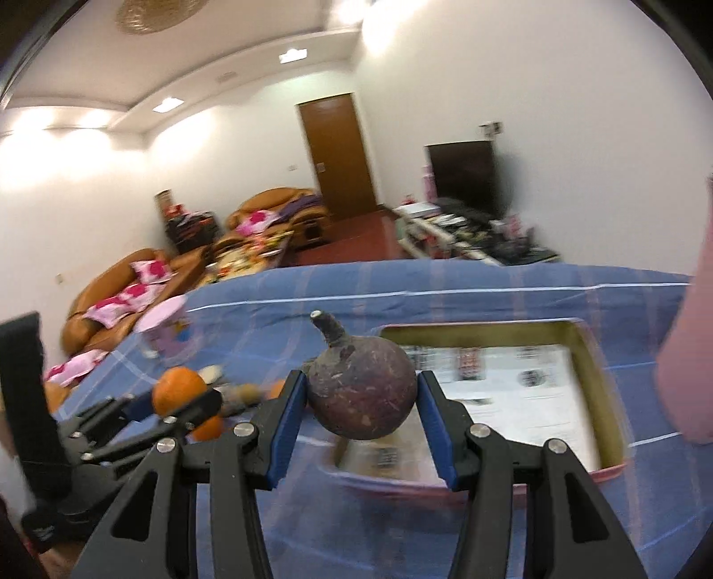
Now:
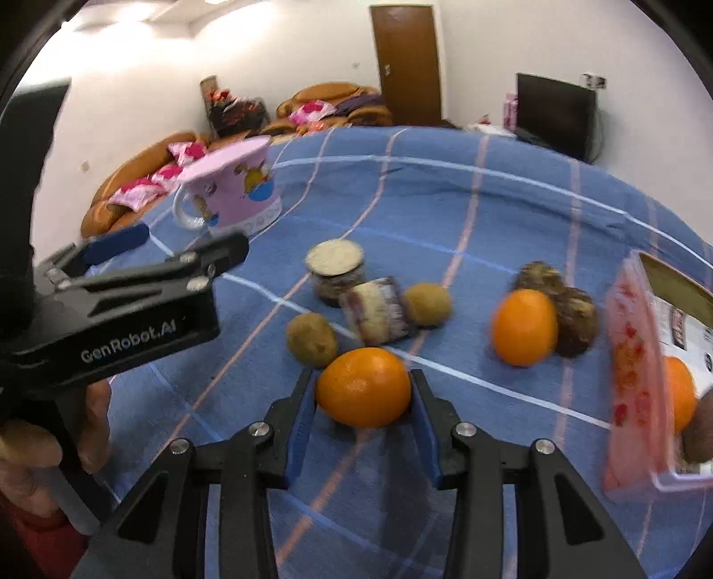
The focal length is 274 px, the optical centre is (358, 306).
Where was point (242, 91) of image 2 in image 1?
[195, 202]
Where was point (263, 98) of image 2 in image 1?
[213, 211]
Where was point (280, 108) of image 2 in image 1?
[230, 220]
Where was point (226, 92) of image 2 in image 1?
[180, 206]
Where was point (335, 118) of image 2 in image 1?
[278, 226]
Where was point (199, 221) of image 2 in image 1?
[154, 353]
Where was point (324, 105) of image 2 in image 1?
[267, 214]
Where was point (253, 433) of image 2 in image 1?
on the gripper
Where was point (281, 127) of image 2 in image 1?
[232, 240]
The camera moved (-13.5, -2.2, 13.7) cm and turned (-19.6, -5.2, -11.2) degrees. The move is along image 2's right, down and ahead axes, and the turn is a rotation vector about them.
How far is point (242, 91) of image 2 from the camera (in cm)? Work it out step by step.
In image 1: (195, 202)
Lens distortion: too large to triangulate
Depth ≈ 285.6 cm
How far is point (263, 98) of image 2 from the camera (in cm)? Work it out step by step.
In image 1: (213, 211)
Lens distortion: too large to triangulate
Depth ≈ 299.7 cm
